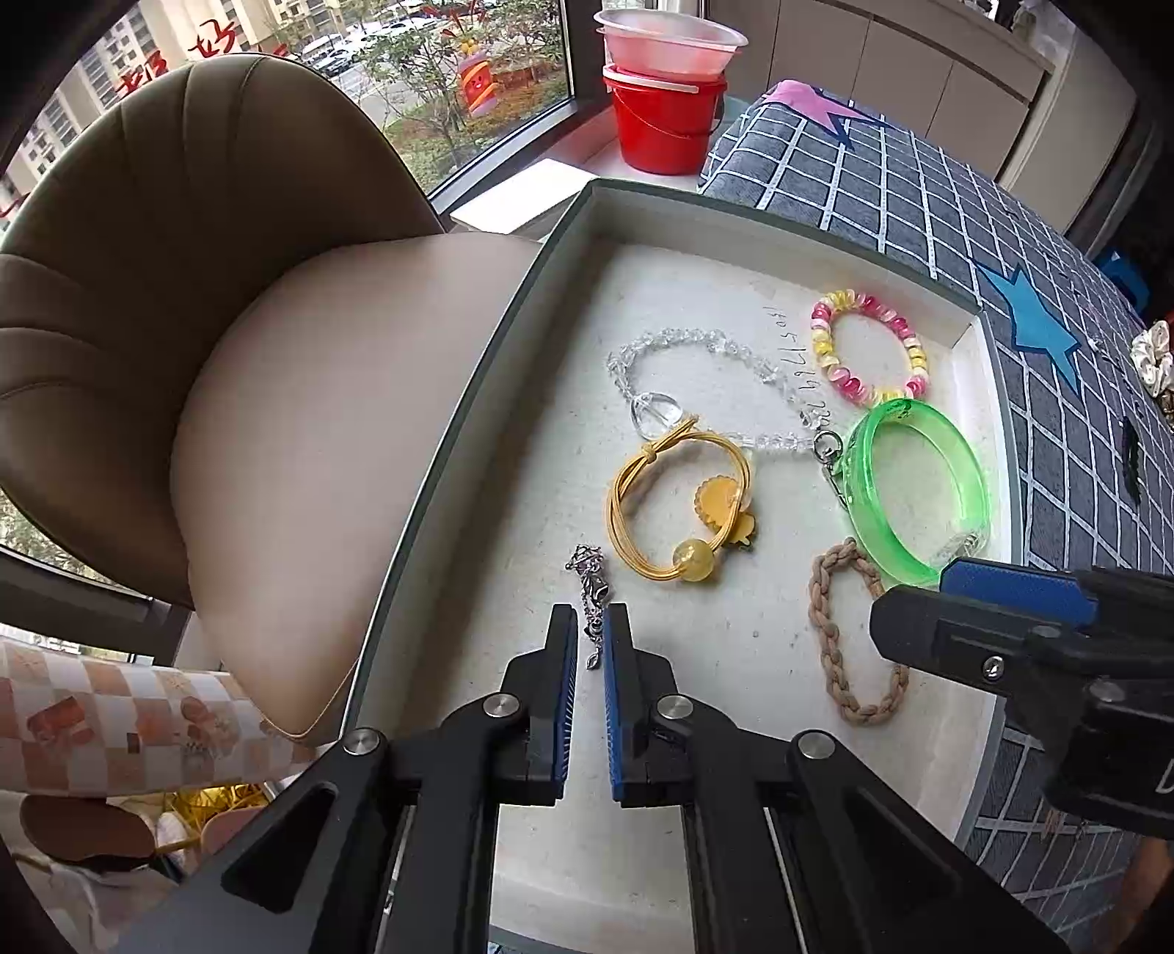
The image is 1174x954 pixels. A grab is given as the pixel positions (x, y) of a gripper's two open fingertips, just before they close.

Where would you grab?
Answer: [[568, 570], [776, 452]]

